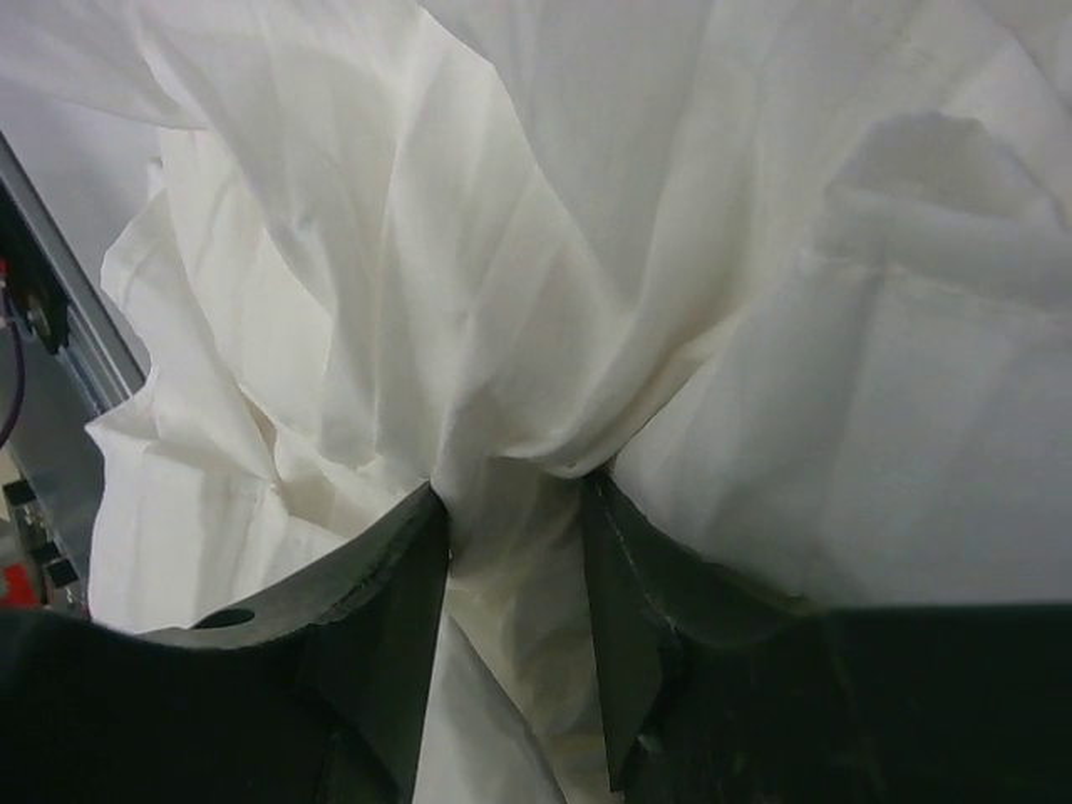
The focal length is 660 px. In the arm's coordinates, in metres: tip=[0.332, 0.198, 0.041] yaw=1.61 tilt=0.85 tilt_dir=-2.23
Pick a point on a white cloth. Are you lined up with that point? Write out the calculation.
White cloth: pixel (441, 247)
Where the gripper would land, going straight down: (516, 492)
Error right in the picture ≈ -0.020 m
Error up in the picture ≈ 0.052 m
Picture right, in the arm's axes = (cos(yaw), sin(yaw)) = (cos(1.61), sin(1.61)) = (-0.039, 0.999)
Picture up, in the arm's axes = (-sin(yaw), cos(yaw)) = (-0.999, -0.039)
Move = error right × picture right + error up × picture up = -0.020 × (-0.039, 0.999) + 0.052 × (-0.999, -0.039) = (-0.051, -0.022) m
Target = tip + move = (0.332, 0.198) + (-0.051, -0.022) = (0.281, 0.176) m
Length of the move = √((-0.051)² + (-0.022)²) = 0.056 m
Lined up (within 0.02 m)? 0.056 ≥ 0.02, so no
